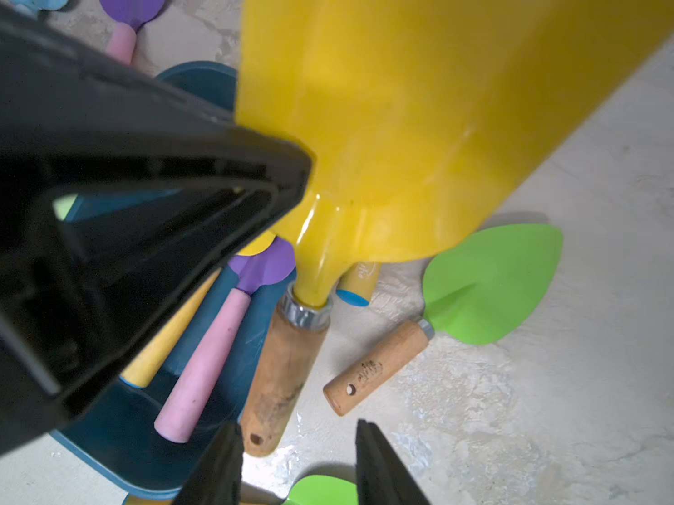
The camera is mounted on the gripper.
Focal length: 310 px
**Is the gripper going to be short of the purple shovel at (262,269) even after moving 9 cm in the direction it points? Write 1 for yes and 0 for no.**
1

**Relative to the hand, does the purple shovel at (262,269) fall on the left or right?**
Left for the purple shovel at (262,269).

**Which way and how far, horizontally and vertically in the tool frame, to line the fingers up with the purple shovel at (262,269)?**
Shift 3.0 cm left and 2.2 cm down.

